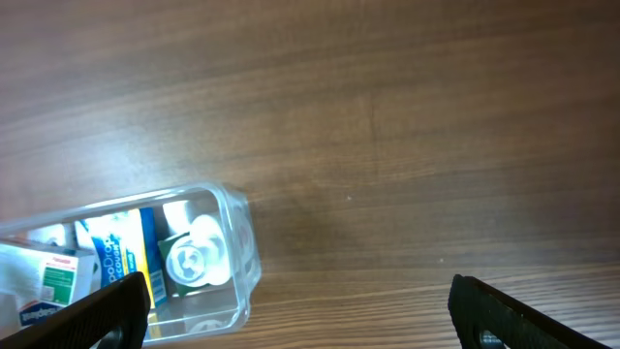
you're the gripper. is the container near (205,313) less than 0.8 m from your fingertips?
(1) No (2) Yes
(2) Yes
